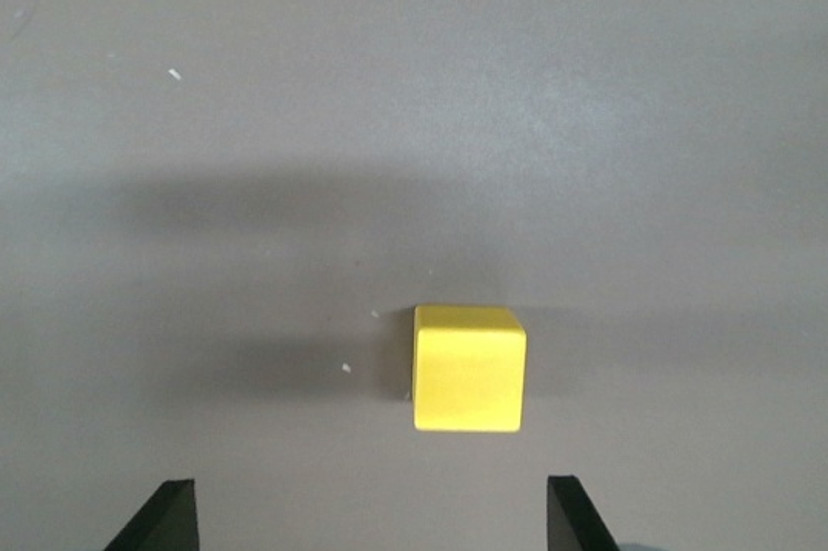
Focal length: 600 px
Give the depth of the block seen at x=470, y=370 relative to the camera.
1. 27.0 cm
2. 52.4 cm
1. 27.0 cm
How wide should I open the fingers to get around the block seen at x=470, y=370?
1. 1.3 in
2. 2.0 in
2. 2.0 in
